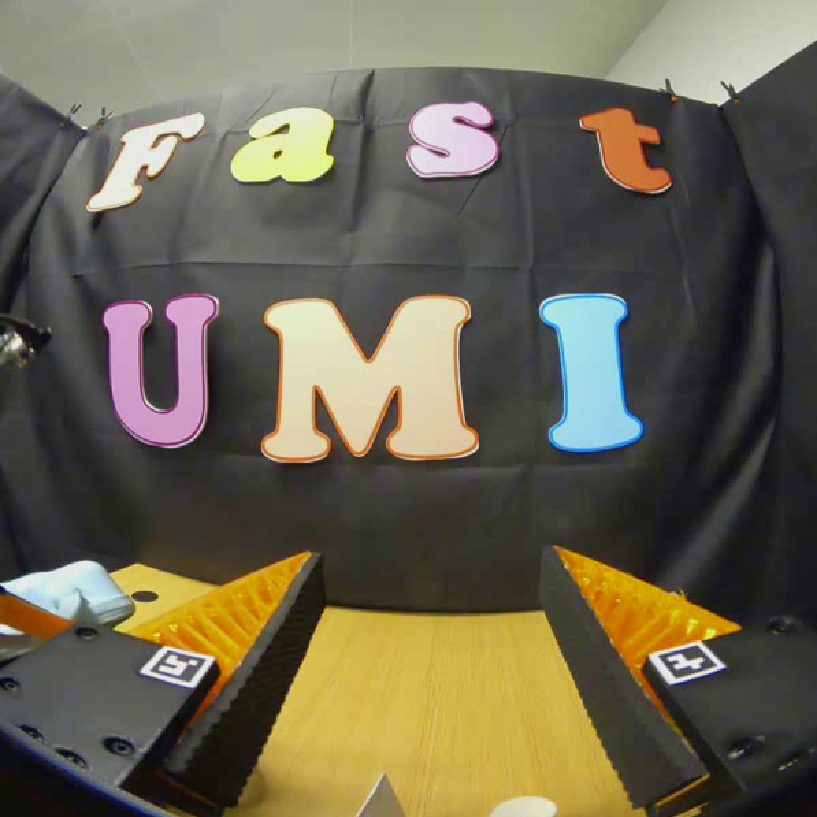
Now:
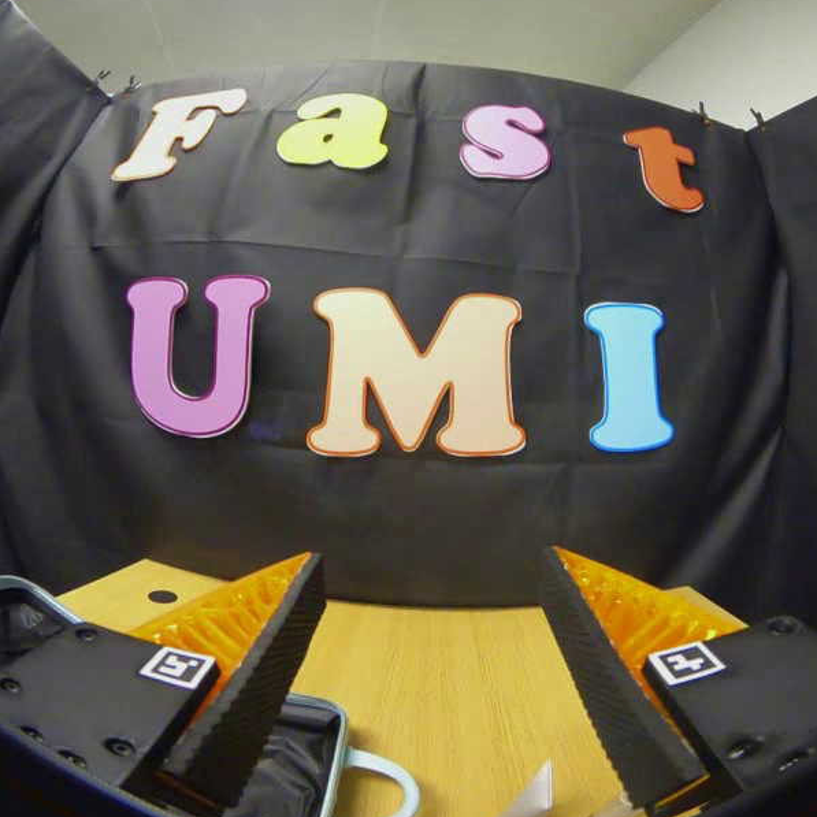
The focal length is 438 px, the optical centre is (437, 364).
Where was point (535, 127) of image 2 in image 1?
[483, 122]
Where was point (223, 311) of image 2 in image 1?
[181, 329]
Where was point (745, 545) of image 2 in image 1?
[740, 542]
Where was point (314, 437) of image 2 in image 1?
[268, 444]
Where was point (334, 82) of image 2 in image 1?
[285, 98]
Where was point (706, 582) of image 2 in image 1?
[699, 582]
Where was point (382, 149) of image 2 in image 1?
[328, 160]
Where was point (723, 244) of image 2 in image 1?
[695, 224]
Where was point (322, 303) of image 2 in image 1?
[272, 315]
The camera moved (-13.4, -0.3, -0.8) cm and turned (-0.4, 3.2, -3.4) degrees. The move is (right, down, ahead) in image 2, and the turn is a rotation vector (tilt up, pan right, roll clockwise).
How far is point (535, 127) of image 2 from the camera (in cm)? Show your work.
Same point in image 1: (483, 122)
Lens distortion: too large to triangulate
Estimated depth ≈ 86.9 cm
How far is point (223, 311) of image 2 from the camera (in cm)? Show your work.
Same point in image 1: (181, 329)
Lens distortion: too large to triangulate
Estimated depth ≈ 71.0 cm
